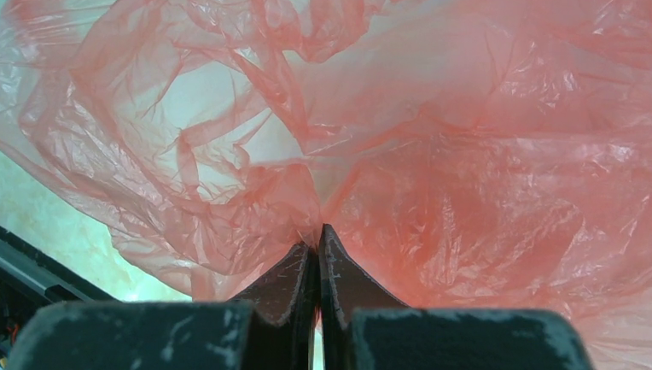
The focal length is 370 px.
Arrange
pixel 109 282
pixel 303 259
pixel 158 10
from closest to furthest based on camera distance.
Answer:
pixel 303 259, pixel 158 10, pixel 109 282

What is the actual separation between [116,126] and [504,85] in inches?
10.75

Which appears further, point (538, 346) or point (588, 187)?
point (588, 187)

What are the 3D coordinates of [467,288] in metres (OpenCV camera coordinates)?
(0.084, 0.062, 0.220)

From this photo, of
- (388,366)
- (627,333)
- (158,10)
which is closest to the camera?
(388,366)

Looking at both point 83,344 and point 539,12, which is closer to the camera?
point 83,344

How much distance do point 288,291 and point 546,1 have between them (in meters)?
0.224

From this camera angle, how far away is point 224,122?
0.269m

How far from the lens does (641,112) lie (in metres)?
0.197

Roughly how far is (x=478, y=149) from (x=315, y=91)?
4.34 inches

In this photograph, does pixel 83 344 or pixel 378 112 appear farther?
pixel 378 112

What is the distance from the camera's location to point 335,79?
0.243 meters

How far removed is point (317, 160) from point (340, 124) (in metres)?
0.027

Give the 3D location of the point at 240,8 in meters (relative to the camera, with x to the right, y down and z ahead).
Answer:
(-0.062, -0.127, 0.265)

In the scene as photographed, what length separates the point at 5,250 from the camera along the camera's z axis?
394 millimetres

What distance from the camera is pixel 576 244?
20.3cm

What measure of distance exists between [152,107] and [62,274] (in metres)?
0.220

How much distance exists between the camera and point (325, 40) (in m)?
0.245

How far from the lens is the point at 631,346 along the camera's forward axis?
198 millimetres

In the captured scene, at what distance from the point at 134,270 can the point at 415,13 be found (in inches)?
12.32

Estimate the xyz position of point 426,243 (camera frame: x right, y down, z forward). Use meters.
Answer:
(0.062, 0.036, 0.227)

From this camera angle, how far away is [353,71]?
24.0cm

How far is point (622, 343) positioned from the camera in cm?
19.9
